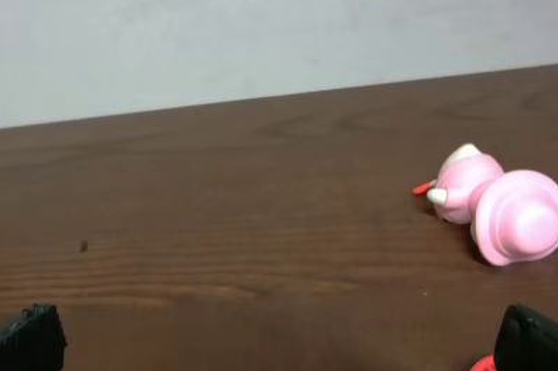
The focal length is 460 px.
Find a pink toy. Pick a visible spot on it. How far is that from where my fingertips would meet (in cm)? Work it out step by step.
Where the fingertips would meet: pixel (266, 329), depth ~ 9.5 cm
Pink toy: pixel (514, 208), depth ~ 29.3 cm
Forward = object depth - fingertip depth = 29.3 - 9.5 = 19.8 cm
Right of the fingertips ~ 15.7 cm
Down from the fingertips ~ -0.8 cm
Total distance = sqrt(forward**2 + right**2 + down**2) = sqrt(19.8**2 + 15.7**2 + (-0.8)**2) = 25.3 cm
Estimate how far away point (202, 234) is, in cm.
39.3
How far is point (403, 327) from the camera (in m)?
0.287
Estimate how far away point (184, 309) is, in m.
0.325
